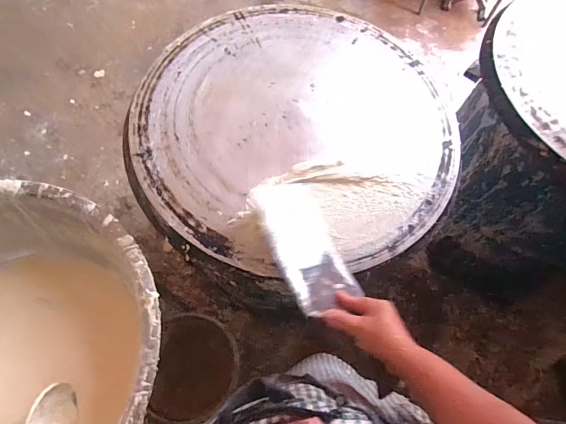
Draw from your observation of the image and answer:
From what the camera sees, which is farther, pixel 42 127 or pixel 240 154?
pixel 42 127

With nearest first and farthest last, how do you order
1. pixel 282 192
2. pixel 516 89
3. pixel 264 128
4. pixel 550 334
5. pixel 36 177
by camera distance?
pixel 282 192, pixel 264 128, pixel 516 89, pixel 550 334, pixel 36 177

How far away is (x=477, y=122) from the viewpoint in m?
0.933

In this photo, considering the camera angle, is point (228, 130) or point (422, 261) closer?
point (228, 130)

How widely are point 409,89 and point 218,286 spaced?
0.865 metres

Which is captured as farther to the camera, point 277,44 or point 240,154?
point 277,44

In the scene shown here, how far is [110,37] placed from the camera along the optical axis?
1.700m

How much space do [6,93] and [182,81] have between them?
4.233 feet

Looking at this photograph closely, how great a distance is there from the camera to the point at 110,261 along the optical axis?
2.382ft

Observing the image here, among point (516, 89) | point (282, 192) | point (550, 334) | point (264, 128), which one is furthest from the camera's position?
point (550, 334)

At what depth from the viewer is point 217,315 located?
4.085ft

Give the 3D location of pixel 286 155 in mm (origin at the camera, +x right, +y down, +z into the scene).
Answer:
(6, -102, 657)

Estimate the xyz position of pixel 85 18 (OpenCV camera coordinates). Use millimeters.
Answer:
(-965, -944, 1742)

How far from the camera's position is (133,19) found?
1755mm

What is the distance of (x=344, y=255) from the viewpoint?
1.969ft

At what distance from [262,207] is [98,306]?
1.376ft

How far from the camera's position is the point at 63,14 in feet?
5.718

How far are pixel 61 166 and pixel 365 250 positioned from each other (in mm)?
1333

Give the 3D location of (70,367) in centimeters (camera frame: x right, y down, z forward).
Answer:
(-41.5, 30.4, 70.4)

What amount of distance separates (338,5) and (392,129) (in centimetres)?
158.1

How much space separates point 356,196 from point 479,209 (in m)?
0.560

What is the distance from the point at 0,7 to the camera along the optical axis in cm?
170.9

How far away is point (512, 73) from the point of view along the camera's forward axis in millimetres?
776
